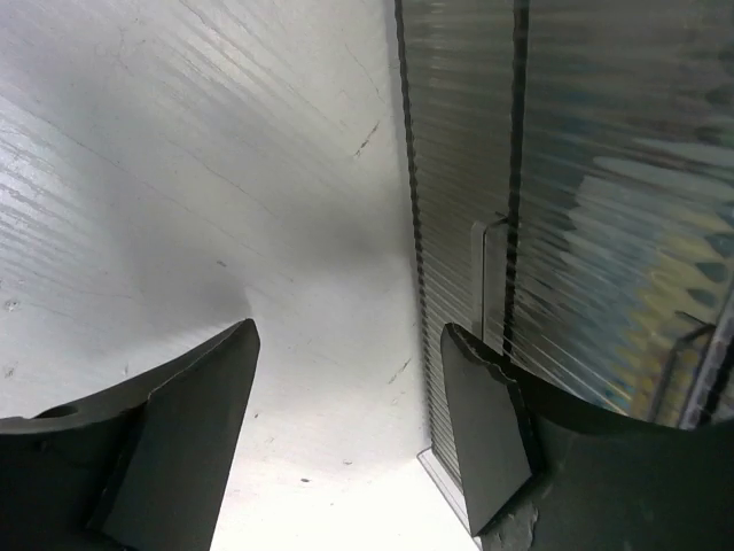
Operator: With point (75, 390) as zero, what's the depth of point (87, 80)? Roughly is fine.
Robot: -3 centimetres.
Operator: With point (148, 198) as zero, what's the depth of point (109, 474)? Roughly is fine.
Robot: -6 centimetres.
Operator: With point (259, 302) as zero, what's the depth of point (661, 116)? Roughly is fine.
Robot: -8 centimetres.
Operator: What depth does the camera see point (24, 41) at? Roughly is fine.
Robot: 10 centimetres.
